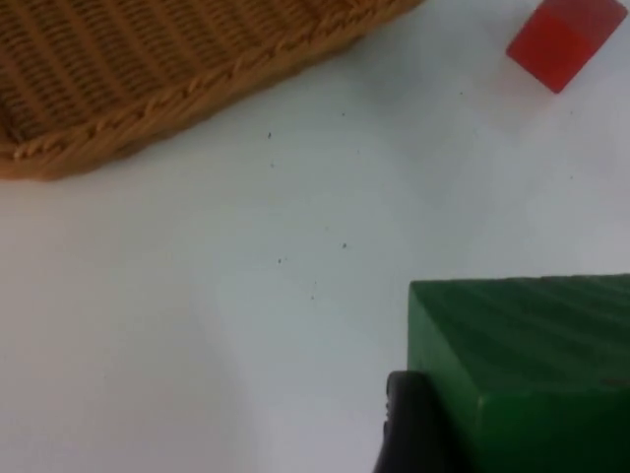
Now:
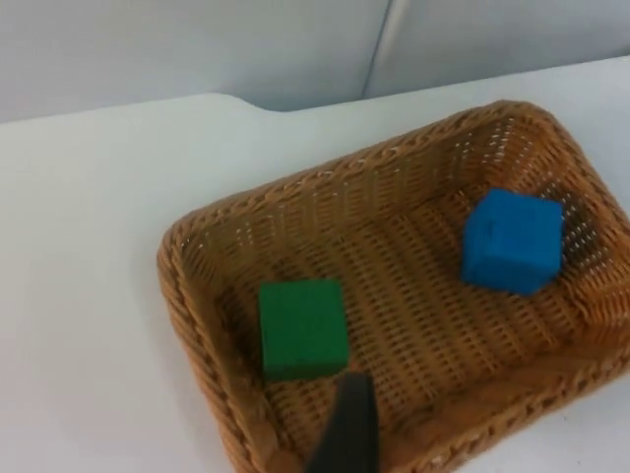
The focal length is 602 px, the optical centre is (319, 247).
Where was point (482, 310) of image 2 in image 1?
[249, 16]
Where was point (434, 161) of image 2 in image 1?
out of view
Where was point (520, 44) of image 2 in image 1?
out of view
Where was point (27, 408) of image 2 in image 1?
out of view
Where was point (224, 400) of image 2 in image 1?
out of view
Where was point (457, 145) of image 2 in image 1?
out of view
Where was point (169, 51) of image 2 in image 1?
out of view
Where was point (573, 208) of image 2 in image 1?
out of view
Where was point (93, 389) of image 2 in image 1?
out of view
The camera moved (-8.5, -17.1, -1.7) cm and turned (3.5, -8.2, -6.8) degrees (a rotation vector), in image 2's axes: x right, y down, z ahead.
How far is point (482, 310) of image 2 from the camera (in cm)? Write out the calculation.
Match in image 1: (249, 16)
Lens distortion: small
With the camera's turn undone = (249, 16) rotated by (-3.5, 8.2, 6.8) degrees = (361, 56)
Disparity in y = 56 − 310 = -254 px
Pixels from centre = 56 − 247 = -191 px
Depth = (focal length × move down − pixels from centre × move ahead) ÷ disparity = (602 × (-17.1) − (-191) × (-1.7)) ÷ (-254) = (-10294.2 − 324.7) ÷ (-254) = -10618.9 ÷ (-254) = 41.8 cm
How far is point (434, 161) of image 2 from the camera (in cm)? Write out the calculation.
Match in image 1: out of view, so can't triangulate
Depth by eye ≈ 42.9 cm
